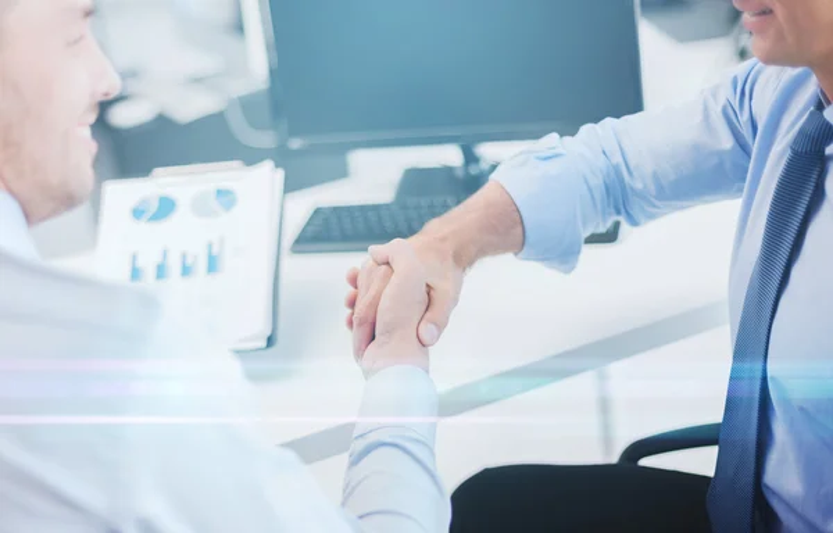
I need the width of the printed chart document seen at [200, 244]. I need it in feet. Number only.
Answer:
0.7
What is the Euclidean distance between the keyboard seen at [383, 224] and the monitor stand seen at [446, 178] in feet? Number only.
Answer:
0.5
I'm curious how long the keyboard seen at [383, 224] is. I need it in feet. Number only.
Answer:
1.4
